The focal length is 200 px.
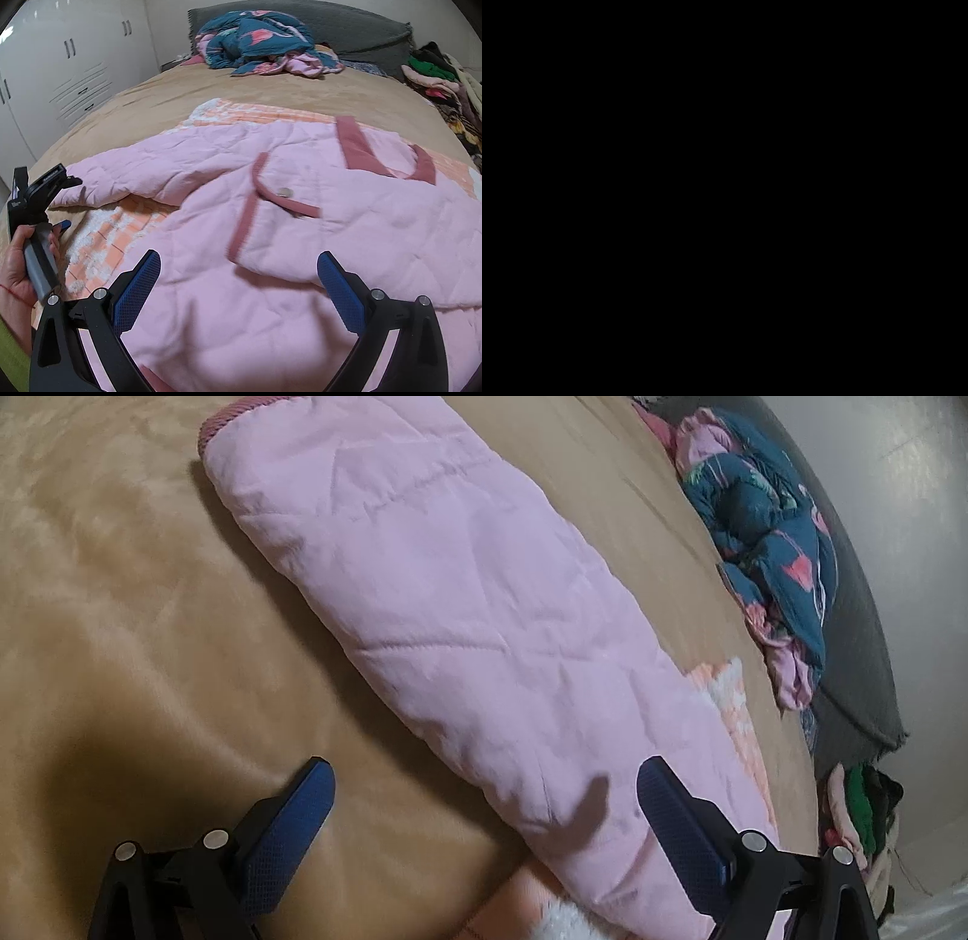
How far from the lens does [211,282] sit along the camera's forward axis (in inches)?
6.28

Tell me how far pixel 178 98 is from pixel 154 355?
2.445ft

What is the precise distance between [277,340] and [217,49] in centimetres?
138.3

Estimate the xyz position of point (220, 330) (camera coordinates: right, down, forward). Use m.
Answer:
(-0.016, 0.107, 0.129)

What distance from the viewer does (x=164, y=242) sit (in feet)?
0.611

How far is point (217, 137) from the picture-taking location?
12.24 inches

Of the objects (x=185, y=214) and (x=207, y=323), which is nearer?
(x=207, y=323)

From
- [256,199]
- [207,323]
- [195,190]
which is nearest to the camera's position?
[207,323]

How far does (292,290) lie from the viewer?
149 mm

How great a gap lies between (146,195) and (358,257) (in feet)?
0.808

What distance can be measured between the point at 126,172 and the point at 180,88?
26.80 inches

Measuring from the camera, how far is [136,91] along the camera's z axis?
90.2 cm

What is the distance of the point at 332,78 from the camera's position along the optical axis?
29.76 inches

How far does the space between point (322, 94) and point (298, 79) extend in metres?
0.210

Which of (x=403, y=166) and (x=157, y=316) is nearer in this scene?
(x=157, y=316)

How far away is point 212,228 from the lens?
0.195 meters

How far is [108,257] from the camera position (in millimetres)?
203

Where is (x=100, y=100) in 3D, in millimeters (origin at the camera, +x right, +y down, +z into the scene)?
(-1540, -1069, 1541)

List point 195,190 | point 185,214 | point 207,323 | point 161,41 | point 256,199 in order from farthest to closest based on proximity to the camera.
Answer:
point 161,41 > point 195,190 > point 185,214 > point 256,199 > point 207,323

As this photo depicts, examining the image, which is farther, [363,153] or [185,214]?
[363,153]

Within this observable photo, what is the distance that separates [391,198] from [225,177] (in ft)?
0.669

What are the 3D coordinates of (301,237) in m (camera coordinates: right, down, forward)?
(0.050, 0.034, 0.154)

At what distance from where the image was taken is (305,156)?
272 mm
